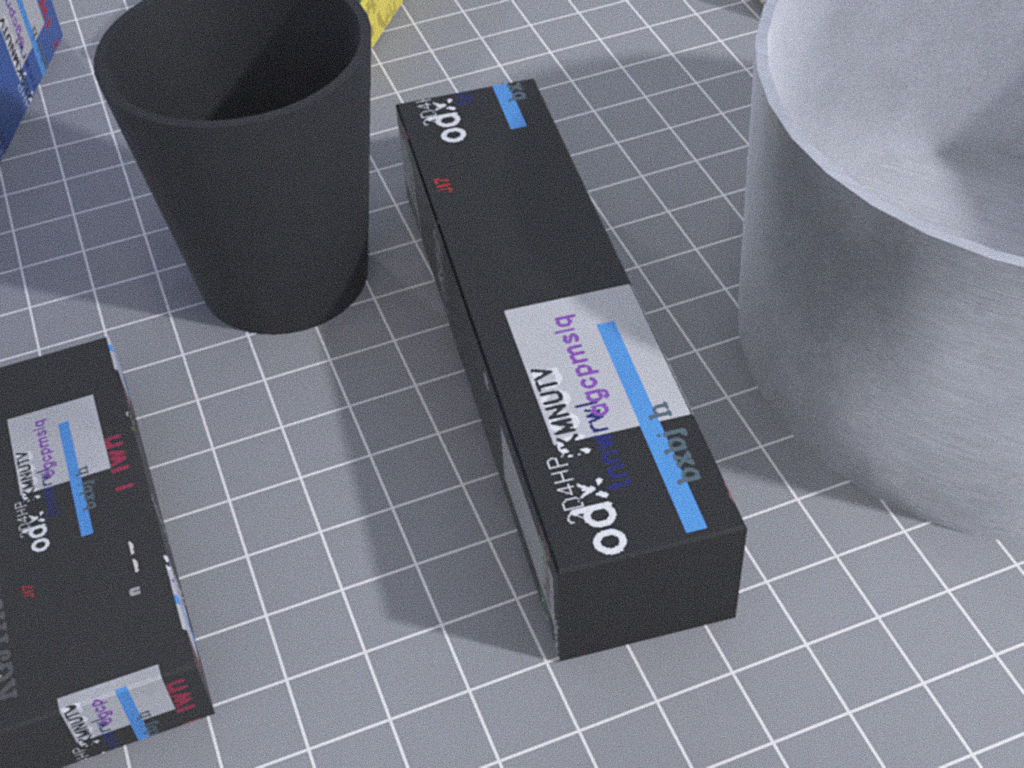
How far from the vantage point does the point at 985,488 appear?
35.0 centimetres

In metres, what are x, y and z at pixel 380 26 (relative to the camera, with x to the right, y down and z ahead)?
(-0.051, -0.138, 0.534)

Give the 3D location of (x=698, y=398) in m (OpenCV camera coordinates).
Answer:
(0.054, 0.004, 0.403)

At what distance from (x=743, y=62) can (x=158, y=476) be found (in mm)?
268

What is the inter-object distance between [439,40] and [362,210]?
146mm

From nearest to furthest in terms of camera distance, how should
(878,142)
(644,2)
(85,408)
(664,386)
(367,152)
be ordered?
(664,386) → (85,408) → (367,152) → (878,142) → (644,2)

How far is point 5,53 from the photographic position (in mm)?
496

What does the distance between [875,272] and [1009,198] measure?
0.498ft

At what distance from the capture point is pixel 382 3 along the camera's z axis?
532 mm

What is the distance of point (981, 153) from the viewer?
46.7cm

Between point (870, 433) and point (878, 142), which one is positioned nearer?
point (870, 433)

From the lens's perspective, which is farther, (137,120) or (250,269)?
(250,269)

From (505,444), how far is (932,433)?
10.7 centimetres

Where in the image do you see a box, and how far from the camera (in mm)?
(568, 378), 357 mm

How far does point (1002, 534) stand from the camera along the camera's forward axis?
0.362 meters

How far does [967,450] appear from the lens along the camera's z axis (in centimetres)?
34.4

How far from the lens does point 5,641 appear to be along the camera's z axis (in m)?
0.329

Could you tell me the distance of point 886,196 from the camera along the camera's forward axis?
0.454 metres
